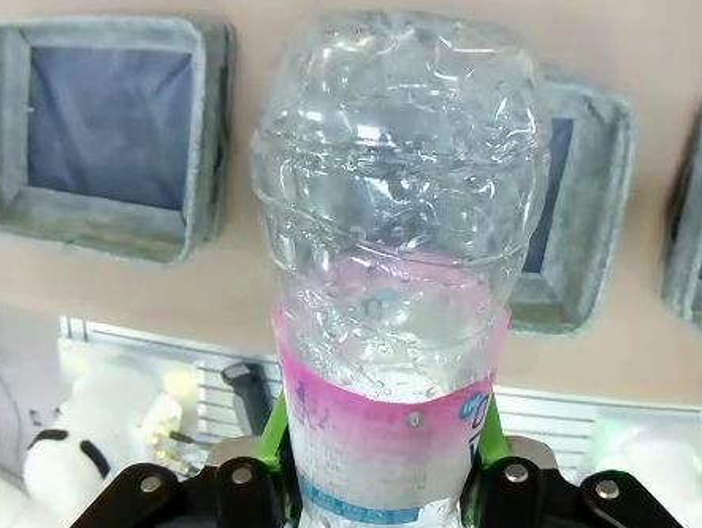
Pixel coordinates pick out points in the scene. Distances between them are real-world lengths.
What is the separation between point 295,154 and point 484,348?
47 millimetres

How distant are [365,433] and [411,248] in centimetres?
3.5

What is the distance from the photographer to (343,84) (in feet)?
0.28

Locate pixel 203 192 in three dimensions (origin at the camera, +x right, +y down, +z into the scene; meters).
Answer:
(-0.135, -0.065, 0.514)

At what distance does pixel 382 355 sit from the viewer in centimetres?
9.2

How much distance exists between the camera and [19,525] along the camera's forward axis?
501mm

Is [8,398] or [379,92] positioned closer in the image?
[379,92]

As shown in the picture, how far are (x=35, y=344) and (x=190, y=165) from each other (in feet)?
5.59

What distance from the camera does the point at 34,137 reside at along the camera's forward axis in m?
0.57

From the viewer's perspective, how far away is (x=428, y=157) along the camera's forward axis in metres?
0.08

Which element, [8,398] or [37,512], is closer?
[37,512]

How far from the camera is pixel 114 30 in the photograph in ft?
1.63

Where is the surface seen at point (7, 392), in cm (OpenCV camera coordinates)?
(-133.7, 50.0, 192.8)

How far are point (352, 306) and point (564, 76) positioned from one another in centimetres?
47.8

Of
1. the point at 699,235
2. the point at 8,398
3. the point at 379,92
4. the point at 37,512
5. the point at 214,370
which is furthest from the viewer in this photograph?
the point at 8,398

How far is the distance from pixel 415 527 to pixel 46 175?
61.4cm

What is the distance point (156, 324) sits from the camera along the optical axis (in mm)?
637

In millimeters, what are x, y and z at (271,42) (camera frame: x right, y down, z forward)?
(-75, -209, 514)

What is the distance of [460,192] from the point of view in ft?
0.28

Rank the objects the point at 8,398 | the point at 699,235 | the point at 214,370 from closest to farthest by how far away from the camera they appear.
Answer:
the point at 699,235 → the point at 214,370 → the point at 8,398

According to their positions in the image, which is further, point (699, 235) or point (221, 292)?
point (221, 292)

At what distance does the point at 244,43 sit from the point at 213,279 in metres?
0.25

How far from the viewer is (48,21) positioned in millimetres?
458
